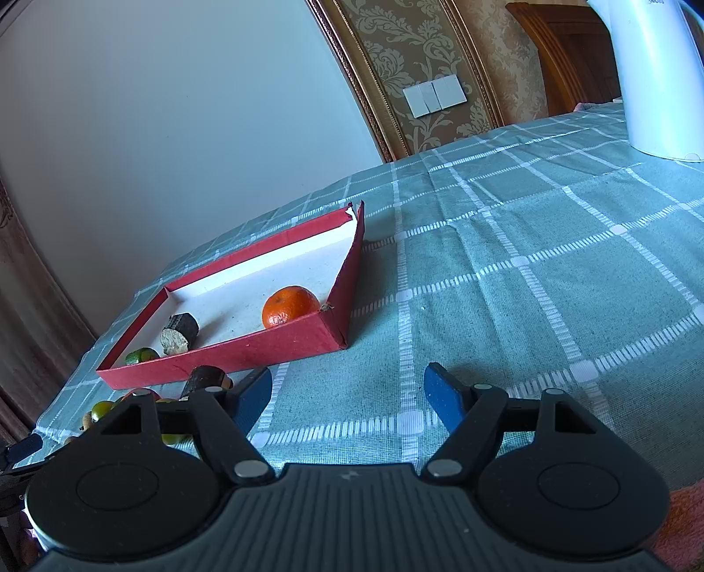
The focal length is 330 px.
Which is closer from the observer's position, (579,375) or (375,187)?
(579,375)

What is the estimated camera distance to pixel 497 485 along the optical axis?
0.048 meters

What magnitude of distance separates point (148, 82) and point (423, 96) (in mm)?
820

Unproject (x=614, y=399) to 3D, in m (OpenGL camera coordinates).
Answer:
(0.116, -0.046, -0.103)

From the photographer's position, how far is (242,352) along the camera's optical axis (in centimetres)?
23.0

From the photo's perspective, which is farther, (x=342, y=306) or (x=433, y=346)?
(x=342, y=306)

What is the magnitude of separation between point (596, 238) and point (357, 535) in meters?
0.252

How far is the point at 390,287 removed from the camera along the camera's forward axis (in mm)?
257

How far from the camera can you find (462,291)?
0.217m

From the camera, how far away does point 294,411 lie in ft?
0.629

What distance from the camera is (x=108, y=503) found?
1.46 inches

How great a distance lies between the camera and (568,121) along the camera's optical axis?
469 millimetres

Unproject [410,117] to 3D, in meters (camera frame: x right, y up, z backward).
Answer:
(0.169, 0.483, -0.801)

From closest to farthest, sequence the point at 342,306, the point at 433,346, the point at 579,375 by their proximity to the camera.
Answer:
the point at 579,375, the point at 433,346, the point at 342,306

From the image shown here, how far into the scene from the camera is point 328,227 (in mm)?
375

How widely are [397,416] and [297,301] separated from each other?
0.378 ft

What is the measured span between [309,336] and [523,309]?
0.136 meters

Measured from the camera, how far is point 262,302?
33.4cm

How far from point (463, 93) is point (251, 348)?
3.002ft

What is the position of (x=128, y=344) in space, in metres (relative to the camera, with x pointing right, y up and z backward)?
(-0.290, -0.067, -0.360)

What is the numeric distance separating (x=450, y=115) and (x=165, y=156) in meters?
0.848

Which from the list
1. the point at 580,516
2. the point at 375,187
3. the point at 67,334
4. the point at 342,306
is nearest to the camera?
the point at 580,516

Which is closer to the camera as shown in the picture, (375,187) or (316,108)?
(375,187)
